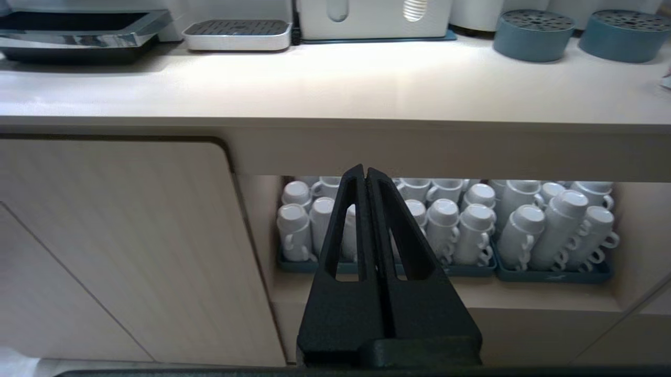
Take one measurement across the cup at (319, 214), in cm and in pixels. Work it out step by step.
Physical span ≈ 11.8 cm
Edges: (312, 243), (324, 197)
Span in pixels = √((324 − 312)² + (243 − 197)²) = 48 px
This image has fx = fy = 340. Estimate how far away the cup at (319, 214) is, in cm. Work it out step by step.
Depth = focal length × physical span ÷ span in pixels = 340 × 11.8 ÷ 48 = 83.6 cm
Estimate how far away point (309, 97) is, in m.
0.49
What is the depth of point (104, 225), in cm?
60.5
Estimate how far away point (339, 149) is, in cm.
48.2
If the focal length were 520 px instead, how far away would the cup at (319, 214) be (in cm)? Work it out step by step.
Depth = focal length × physical span ÷ span in pixels = 520 × 11.8 ÷ 48 = 127.8 cm
